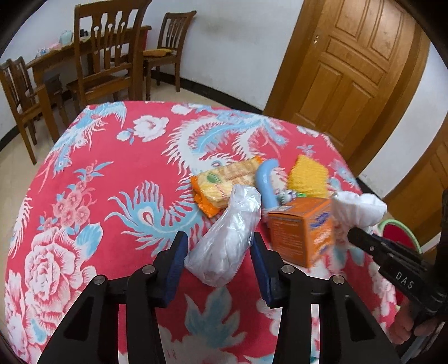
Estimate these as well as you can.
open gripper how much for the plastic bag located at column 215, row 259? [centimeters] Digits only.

2.8

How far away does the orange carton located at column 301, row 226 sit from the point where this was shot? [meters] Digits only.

0.119

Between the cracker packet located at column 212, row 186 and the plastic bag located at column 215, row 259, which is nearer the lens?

plastic bag

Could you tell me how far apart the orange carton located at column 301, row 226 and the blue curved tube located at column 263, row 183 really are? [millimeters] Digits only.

63

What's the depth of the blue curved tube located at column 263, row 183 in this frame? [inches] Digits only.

6.7

